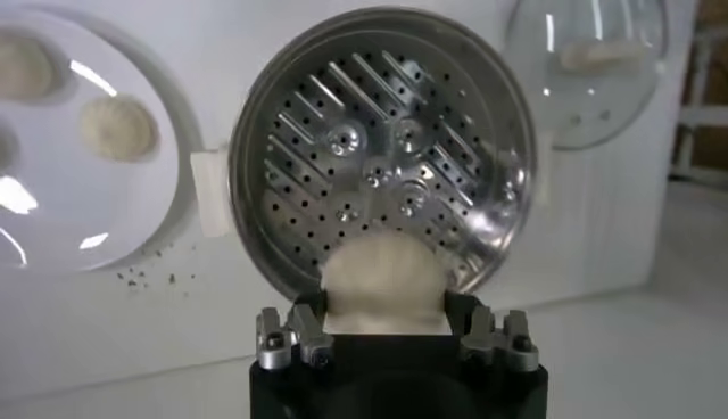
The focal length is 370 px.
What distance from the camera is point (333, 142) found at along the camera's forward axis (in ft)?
1.29

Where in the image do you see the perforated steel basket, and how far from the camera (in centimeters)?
[381,148], 40.1 centimeters

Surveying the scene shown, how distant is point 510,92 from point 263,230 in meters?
0.28

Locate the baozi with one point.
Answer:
[383,285]

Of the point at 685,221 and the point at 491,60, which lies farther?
the point at 685,221

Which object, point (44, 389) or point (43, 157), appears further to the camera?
point (44, 389)

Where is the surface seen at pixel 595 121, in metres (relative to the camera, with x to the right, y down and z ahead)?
(0.364, -0.144, 0.592)

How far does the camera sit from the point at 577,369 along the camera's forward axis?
0.53 meters

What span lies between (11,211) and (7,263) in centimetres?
7.5

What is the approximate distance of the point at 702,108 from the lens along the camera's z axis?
914mm

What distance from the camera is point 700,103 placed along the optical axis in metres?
0.94

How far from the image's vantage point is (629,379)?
50.6 cm

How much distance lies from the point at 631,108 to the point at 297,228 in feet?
1.87

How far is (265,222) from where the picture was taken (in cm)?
39.2

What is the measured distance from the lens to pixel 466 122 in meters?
0.41

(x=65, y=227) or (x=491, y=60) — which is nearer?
(x=491, y=60)

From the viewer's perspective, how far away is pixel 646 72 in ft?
1.92

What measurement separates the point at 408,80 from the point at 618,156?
1.483 feet

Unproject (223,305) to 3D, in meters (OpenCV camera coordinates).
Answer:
(-0.224, 0.146, 0.575)
